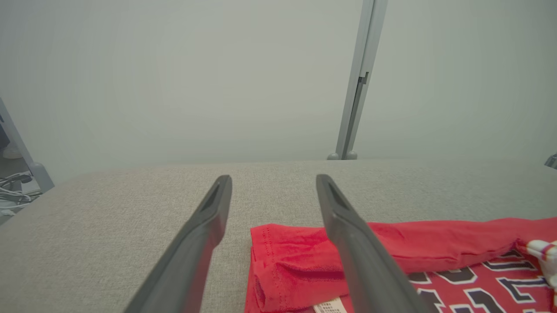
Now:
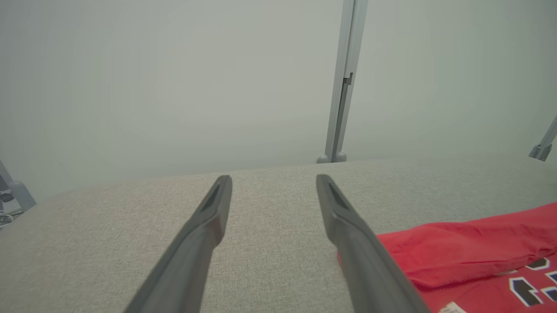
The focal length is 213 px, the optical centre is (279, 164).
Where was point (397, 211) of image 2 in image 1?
[407, 208]
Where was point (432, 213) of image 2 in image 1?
[442, 212]
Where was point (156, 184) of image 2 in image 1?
[173, 171]
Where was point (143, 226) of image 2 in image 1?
[162, 208]
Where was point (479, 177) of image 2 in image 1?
[491, 181]
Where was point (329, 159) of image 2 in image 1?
[339, 156]
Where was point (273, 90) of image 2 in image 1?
[288, 86]
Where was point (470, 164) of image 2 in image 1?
[482, 168]
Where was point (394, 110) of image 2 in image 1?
[408, 111]
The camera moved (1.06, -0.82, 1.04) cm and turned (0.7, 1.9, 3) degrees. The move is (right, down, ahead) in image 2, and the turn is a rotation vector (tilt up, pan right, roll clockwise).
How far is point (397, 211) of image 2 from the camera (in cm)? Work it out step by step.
Same point in image 1: (407, 208)
Lens distortion: small
Corrected for the turn = (407, 208) rotated by (-0.7, -1.9, -3) degrees = (400, 203)
Parallax in y = 203 − 211 = -8 px, too small to triangulate
Estimated depth ≈ 28.1 cm
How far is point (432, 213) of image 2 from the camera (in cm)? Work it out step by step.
Same point in image 1: (442, 212)
Lens distortion: small
Corrected for the turn = (442, 212) rotated by (-0.7, -1.9, -3) degrees = (434, 205)
Parallax in y = 205 − 213 = -8 px, too small to triangulate
Estimated depth ≈ 27.8 cm
